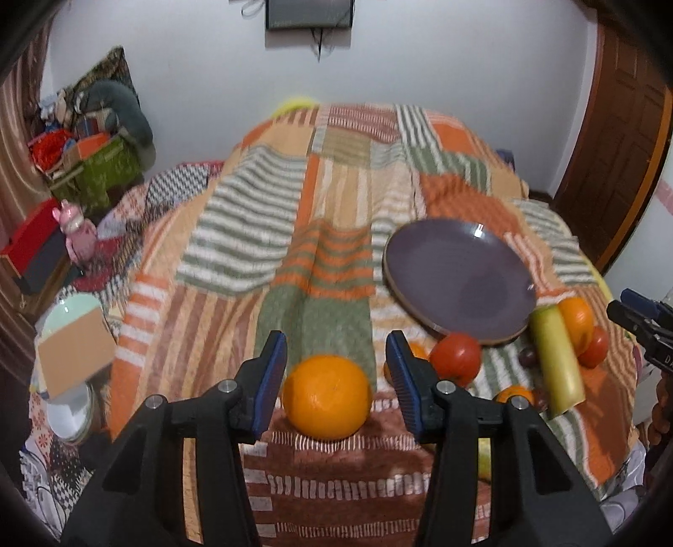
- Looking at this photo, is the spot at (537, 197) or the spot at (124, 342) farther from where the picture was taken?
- It's the spot at (537, 197).
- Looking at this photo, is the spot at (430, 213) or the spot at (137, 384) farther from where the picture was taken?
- It's the spot at (430, 213).
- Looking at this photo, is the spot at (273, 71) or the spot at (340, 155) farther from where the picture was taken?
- It's the spot at (273, 71).
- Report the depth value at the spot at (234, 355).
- Maybe 0.196 m.
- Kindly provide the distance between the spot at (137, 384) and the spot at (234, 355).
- Estimated: 0.110 m.
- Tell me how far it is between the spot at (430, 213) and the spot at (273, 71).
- My estimate is 1.179 m.
